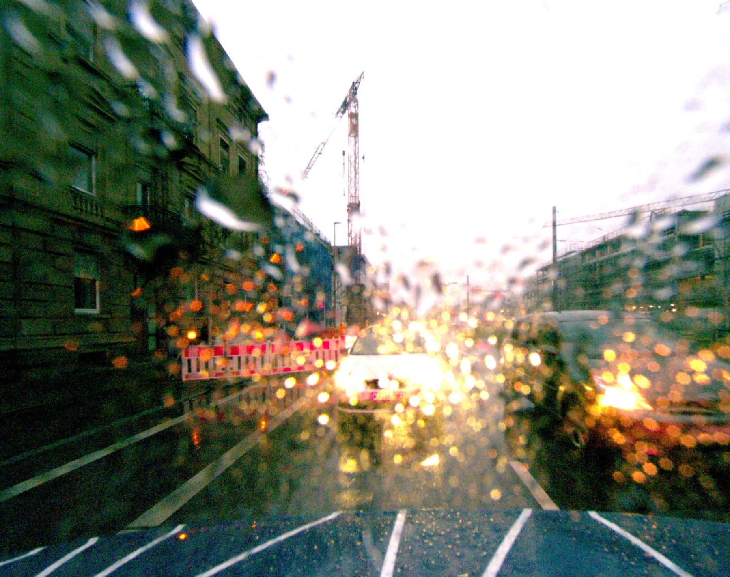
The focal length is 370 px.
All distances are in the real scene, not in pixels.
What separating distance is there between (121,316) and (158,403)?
6.07 m

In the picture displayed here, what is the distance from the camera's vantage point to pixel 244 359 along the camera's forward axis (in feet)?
34.1

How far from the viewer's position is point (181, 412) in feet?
31.8

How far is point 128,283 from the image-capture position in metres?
13.4

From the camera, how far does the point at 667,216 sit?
201ft

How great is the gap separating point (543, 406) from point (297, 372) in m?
7.66

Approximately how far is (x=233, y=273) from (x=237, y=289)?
996 mm

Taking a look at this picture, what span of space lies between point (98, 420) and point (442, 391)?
620 cm

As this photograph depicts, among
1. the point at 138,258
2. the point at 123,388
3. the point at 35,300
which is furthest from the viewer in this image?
the point at 138,258

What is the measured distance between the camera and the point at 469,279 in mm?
65387

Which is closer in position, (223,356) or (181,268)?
(223,356)

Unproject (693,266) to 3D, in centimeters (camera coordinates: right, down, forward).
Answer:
(5641, -380, 5784)

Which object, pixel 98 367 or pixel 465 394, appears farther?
pixel 98 367

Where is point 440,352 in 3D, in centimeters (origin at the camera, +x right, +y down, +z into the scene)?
(120, 99, 556)

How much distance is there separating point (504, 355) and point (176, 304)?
45.6ft

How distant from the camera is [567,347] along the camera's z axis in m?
6.40

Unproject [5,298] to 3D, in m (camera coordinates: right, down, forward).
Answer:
(-8.33, 0.31, 9.70)

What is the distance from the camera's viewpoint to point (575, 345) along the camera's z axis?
640 centimetres

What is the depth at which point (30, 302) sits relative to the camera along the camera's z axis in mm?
10192

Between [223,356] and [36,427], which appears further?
[223,356]

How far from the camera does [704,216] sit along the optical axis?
52.7m

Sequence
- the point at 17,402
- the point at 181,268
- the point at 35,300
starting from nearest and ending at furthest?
the point at 17,402 → the point at 35,300 → the point at 181,268

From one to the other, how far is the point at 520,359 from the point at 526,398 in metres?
0.62
